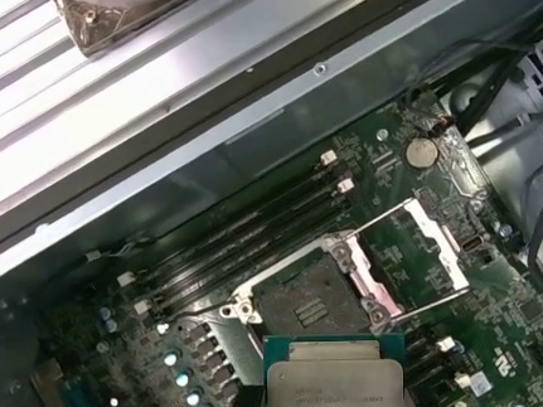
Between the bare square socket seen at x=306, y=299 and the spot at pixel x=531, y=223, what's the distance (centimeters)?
15.9
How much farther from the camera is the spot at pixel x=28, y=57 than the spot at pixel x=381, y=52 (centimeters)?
19.2
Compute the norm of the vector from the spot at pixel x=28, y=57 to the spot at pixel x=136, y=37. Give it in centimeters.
8.2
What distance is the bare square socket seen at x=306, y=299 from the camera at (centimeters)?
31.7
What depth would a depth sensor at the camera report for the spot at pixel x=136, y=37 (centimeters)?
37.1
